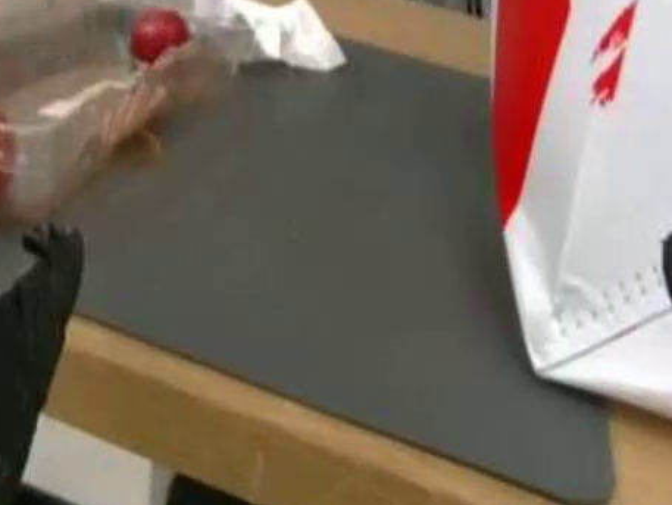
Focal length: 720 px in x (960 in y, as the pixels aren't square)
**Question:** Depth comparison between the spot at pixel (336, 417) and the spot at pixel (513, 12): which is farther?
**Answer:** The spot at pixel (513, 12)

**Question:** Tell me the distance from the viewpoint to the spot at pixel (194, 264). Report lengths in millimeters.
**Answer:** 249 mm

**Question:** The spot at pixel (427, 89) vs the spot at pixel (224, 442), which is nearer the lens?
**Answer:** The spot at pixel (224, 442)

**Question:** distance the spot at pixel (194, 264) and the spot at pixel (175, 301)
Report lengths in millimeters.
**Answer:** 21 mm

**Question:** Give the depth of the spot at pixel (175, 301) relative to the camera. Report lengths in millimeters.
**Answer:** 229 mm

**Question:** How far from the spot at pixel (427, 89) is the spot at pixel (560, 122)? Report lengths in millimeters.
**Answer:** 267 mm

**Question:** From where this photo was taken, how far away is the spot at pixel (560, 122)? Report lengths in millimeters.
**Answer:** 224 mm

